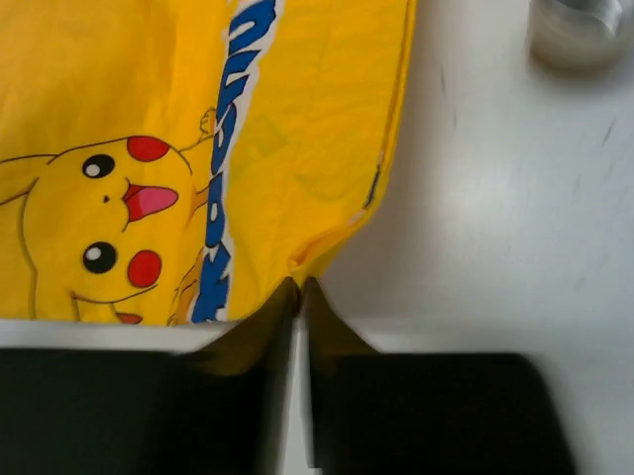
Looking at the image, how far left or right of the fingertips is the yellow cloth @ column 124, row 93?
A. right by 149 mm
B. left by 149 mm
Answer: B.
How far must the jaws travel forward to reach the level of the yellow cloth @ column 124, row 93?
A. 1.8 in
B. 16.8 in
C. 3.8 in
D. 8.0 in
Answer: D.
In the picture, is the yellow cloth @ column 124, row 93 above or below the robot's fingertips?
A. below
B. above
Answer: B.
